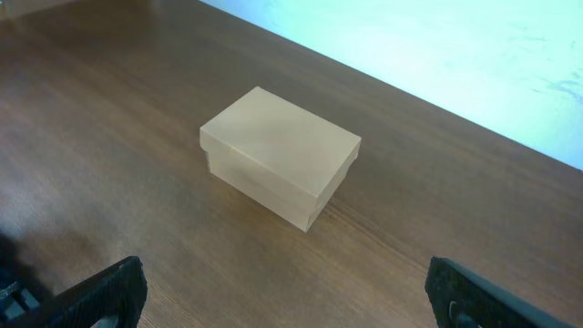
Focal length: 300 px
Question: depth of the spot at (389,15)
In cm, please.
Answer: 63.9 centimetres

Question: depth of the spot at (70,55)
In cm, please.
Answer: 68.1 centimetres

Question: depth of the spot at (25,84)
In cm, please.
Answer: 60.0 centimetres

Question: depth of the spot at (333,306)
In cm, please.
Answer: 38.2 centimetres

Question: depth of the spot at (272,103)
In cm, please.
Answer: 47.9 centimetres

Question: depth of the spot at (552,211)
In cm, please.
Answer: 52.0 centimetres

